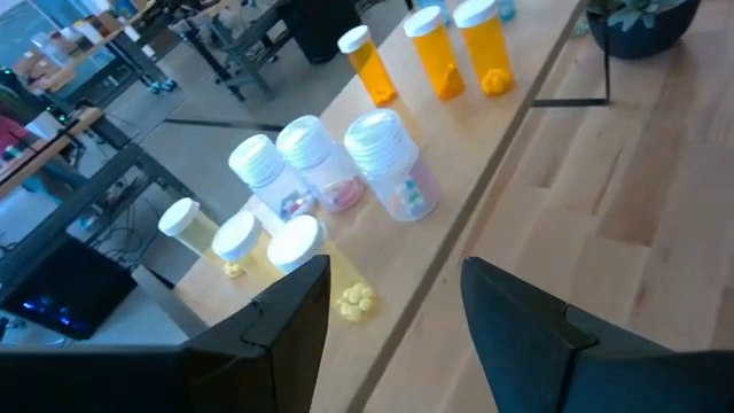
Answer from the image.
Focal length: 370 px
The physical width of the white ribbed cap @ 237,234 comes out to 2.5 cm.
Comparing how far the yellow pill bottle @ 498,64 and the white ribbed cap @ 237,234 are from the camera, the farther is the yellow pill bottle.
